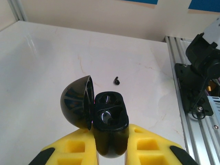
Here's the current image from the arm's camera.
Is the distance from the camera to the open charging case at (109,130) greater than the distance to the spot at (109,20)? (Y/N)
N.

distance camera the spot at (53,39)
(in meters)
Around 0.552 meters.

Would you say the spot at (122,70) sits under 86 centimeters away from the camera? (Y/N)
Y.

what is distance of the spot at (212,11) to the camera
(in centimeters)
Around 53.2 centimeters.

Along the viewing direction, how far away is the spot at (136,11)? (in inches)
Around 22.9 inches.

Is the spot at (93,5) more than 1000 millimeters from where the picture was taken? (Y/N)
N.

